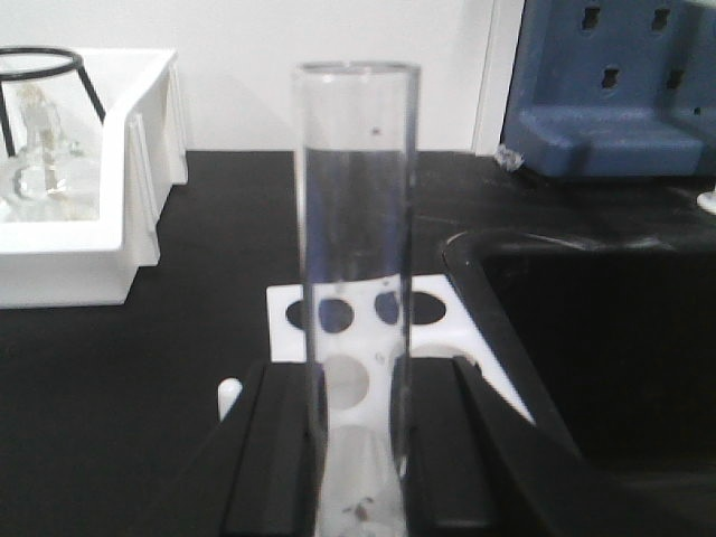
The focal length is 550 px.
Q1. farther from camera: the spot at pixel (667, 121) than the white rack at (431, 308)? Don't guess: give 'N/A' if it isn't shown.
A1. Yes.

Q2. At what distance from the camera does the dark sink at (604, 335) appear? Don't guess: give 'N/A' if it isn't shown.
A2. Approximately 47.3 cm.

